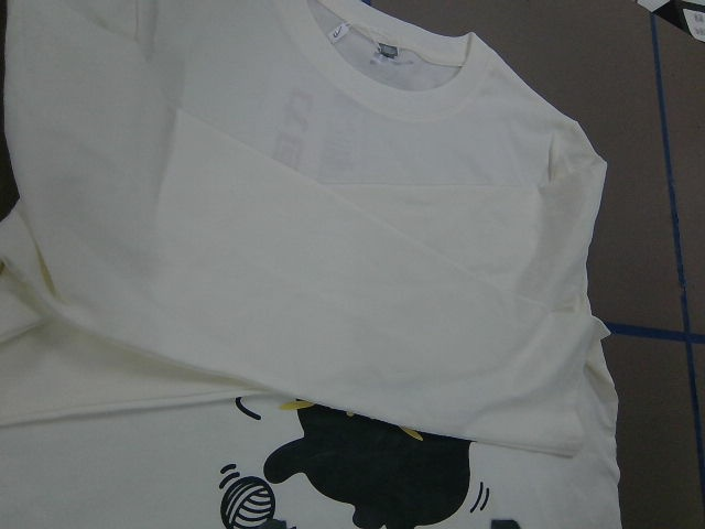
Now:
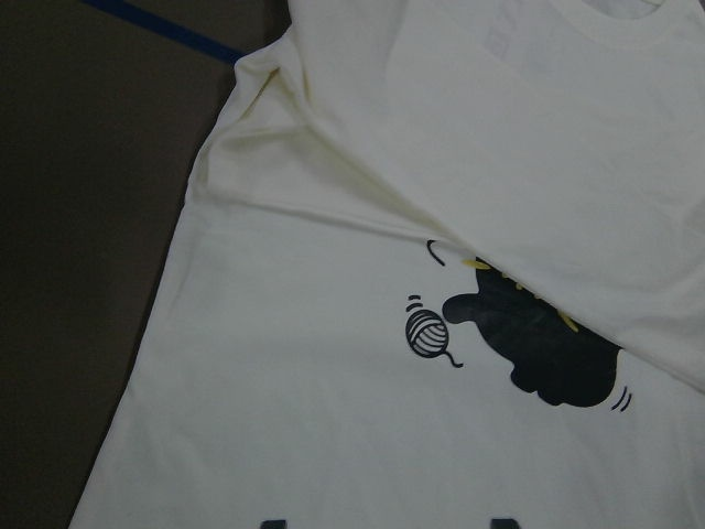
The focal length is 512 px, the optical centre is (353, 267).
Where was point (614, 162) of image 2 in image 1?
[433, 249]
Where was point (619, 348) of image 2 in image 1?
[469, 442]
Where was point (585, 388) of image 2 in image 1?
[438, 500]
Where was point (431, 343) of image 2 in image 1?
[254, 516]
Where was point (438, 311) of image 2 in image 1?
[259, 474]
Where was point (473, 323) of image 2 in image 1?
[302, 474]
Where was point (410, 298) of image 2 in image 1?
[223, 470]
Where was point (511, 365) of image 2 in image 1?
[351, 507]
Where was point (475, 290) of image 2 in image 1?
[300, 434]
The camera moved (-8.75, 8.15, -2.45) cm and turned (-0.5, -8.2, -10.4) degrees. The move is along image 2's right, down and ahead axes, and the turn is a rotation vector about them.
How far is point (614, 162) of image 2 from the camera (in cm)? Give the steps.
Match in image 1: (433, 249)
Lens distortion: small
With the camera's turn undone = (433, 249) rotated by (0.5, 8.2, 10.4) degrees = (512, 266)
Shift in y = 266 - 162 = 104 px
Pixels from centre = 266 - 267 = -1 px
Depth = (focal length × move down - pixels from centre × move ahead) / shift = (512 × 8.15 - (-1) × (-2.45)) / 104 = (4172.8 - 2.45) / 104 = 4170.35 / 104 = 40.1 cm
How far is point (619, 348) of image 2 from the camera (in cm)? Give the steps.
Match in image 1: (469, 442)
Lens distortion: small
With the camera's turn undone = (469, 442) rotated by (0.5, 8.2, 10.4) degrees = (513, 469)
Shift in y = 469 - 348 = 121 px
Pixels from centre = 469 - 267 = 202 px
Depth = (focal length × move down - pixels from centre × move ahead) / shift = (512 × 8.15 - 202 × (-2.45)) / 121 = (4172.8 - (-494.9)) / 121 = 4667.7 / 121 = 38.6 cm
